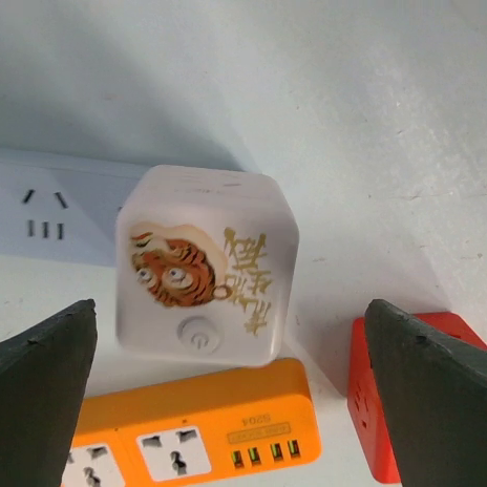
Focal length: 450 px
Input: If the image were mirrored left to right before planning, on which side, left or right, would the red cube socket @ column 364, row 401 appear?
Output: left
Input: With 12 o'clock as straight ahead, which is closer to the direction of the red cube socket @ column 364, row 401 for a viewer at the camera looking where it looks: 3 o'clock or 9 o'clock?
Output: 3 o'clock
